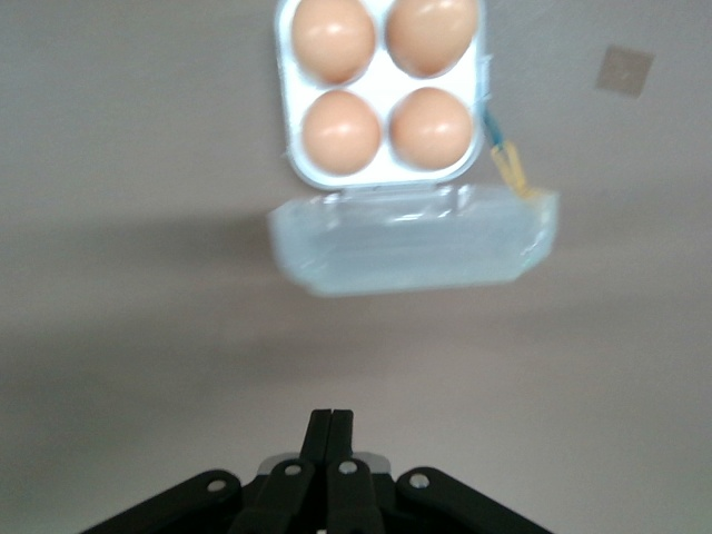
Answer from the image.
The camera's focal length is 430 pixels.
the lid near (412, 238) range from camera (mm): 272
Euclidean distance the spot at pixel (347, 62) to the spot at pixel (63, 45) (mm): 160
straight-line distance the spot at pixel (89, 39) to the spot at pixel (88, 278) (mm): 139
